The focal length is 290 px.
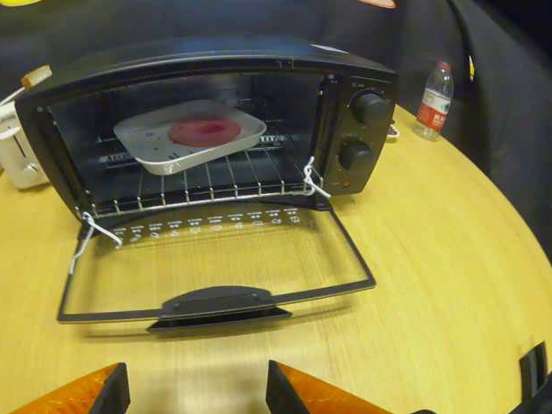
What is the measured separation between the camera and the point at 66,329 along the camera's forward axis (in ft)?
0.595

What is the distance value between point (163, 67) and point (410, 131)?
63.2cm

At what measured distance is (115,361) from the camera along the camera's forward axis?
6.65 inches

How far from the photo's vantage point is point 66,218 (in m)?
0.295

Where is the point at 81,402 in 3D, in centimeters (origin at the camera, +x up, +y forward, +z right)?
(-8.8, 6.6, -7.2)

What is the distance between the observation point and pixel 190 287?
0.784 ft

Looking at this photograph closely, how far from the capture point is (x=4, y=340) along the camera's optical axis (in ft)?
0.492

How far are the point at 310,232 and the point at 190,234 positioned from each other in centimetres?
13.1

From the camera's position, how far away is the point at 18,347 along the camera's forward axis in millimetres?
150

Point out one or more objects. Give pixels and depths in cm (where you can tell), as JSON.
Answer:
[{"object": "black door handle", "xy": [218, 307], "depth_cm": 19.5}, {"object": "white square plate", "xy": [189, 137]}, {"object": "wire rack", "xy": [203, 181]}]

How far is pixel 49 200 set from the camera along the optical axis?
0.320 m

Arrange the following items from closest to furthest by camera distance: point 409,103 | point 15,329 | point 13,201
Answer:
point 15,329 < point 13,201 < point 409,103

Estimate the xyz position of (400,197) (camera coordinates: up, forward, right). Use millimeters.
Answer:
(23, 392, 186)

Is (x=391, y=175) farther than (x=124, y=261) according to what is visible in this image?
Yes

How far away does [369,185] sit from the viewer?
15.91 inches

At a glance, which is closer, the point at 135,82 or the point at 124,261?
the point at 135,82

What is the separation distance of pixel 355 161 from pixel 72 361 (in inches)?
13.34

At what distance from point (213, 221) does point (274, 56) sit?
0.211m
